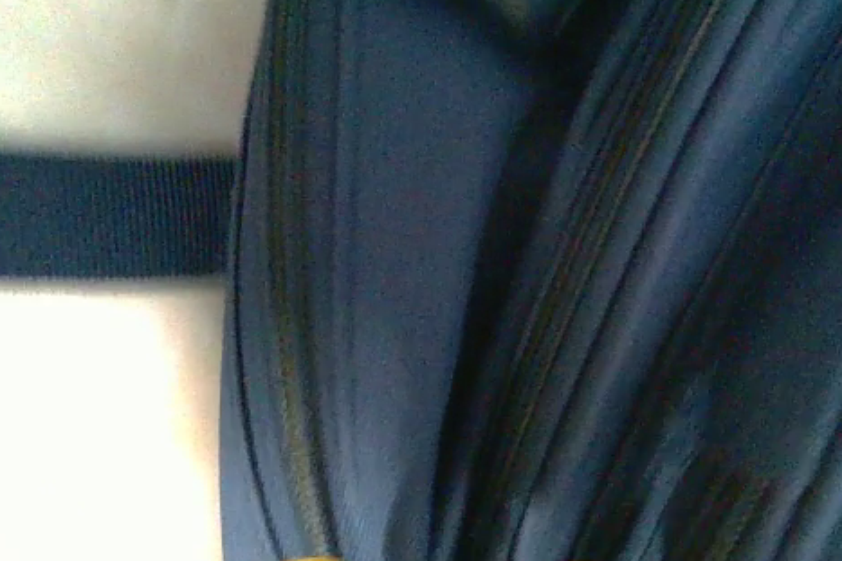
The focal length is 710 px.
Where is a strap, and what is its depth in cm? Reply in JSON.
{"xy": [13, 215], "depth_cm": 12.4}
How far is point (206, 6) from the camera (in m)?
0.130
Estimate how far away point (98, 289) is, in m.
0.136
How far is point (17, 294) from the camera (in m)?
0.128
